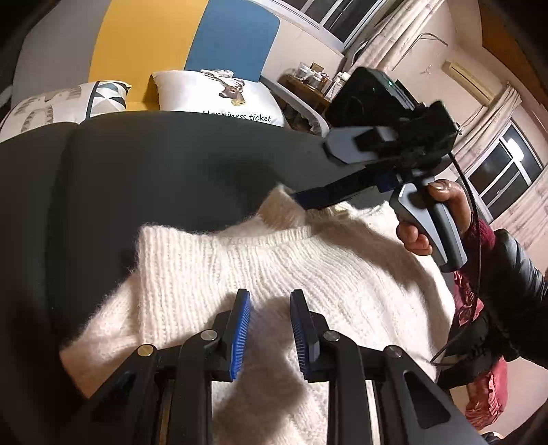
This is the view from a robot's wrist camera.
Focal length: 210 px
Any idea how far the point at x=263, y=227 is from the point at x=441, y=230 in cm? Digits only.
20.5
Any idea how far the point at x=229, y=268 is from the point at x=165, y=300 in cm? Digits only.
5.2
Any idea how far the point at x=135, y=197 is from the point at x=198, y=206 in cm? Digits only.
6.3
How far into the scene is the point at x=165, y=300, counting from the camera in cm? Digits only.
10.1
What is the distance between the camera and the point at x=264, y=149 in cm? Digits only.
31.3
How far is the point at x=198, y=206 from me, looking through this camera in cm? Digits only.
19.2
